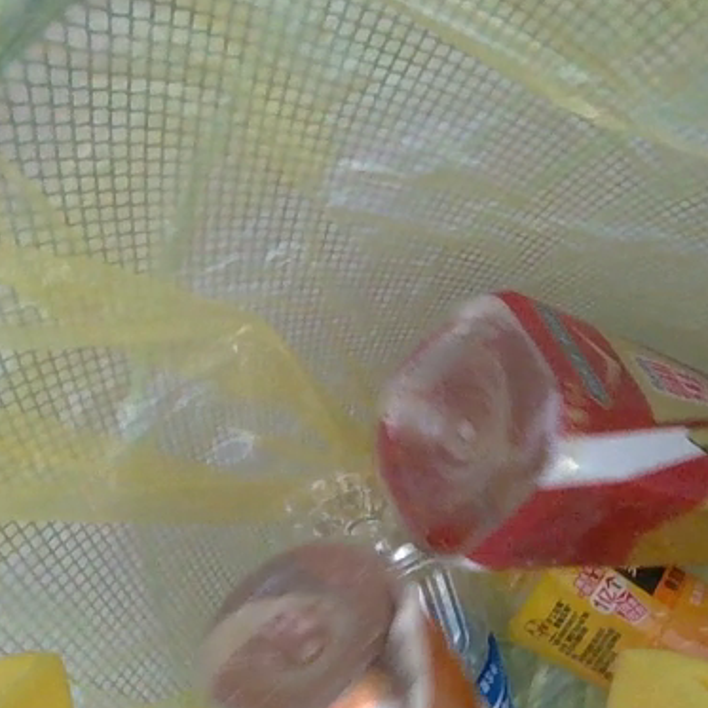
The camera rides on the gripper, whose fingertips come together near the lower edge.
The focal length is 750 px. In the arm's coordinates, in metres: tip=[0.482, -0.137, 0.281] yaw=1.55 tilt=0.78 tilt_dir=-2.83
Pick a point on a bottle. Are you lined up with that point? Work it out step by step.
Bottle: pixel (543, 443)
Where the gripper would land, going straight down: (499, 640)
Gap right in the picture ≈ 0.024 m
Gap up in the picture ≈ 0.051 m
Picture right, in the arm's axes = (cos(yaw), sin(yaw)) = (cos(1.55), sin(1.55)) = (0.021, 1.000)
Picture up, in the arm's axes = (-sin(yaw), cos(yaw)) = (-1.000, 0.021)
Move = gap right × picture right + gap up × picture up = 0.024 × (0.021, 1.000) + 0.051 × (-1.000, 0.021) = (-0.050, 0.025) m
Target = tip + move = (0.482, -0.137) + (-0.050, 0.025) = (0.432, -0.112) m
Distance to move = √((-0.050)² + 0.025²) = 0.056 m
Lined up (within 0.02 m)? 0.056 ≥ 0.02, so no
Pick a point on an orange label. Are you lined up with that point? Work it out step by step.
Orange label: pixel (581, 615)
Where the gripper would land, going straight down: (499, 640)
Gap right in the picture ≈ 0.030 m
Gap up in the picture ≈ 0.009 m
Picture right, in the arm's axes = (cos(yaw), sin(yaw)) = (cos(1.55), sin(1.55)) = (0.021, 1.000)
Picture up, in the arm's axes = (-sin(yaw), cos(yaw)) = (-1.000, 0.021)
Move = gap right × picture right + gap up × picture up = 0.030 × (0.021, 1.000) + 0.009 × (-1.000, 0.021) = (-0.008, 0.030) m
Target = tip + move = (0.482, -0.137) + (-0.008, 0.030) = (0.474, -0.107) m
Distance to move = √((-0.008)² + 0.030²) = 0.031 m
Lined up (within 0.02 m)? 0.031 ≥ 0.02, so no
